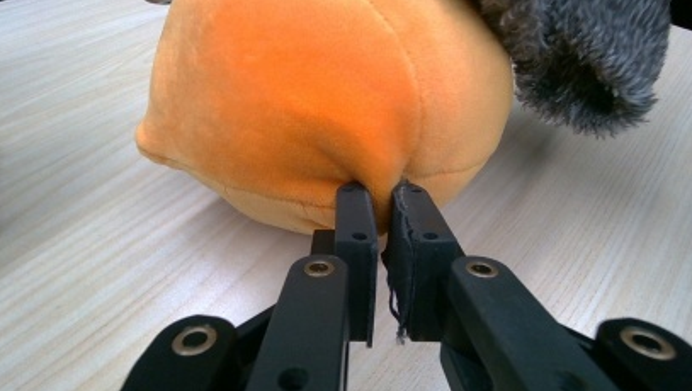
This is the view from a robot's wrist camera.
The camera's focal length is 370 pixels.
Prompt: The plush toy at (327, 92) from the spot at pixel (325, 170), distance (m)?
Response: It comes to 0.022 m.

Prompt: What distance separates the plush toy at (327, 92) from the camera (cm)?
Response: The depth is 9.0 cm.

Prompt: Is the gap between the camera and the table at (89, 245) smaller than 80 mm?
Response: no

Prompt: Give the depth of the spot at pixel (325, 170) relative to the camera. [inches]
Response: About 4.0 in from the camera.

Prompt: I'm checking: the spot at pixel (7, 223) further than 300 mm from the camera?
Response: no

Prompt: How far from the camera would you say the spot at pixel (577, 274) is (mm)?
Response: It's roughly 159 mm from the lens.

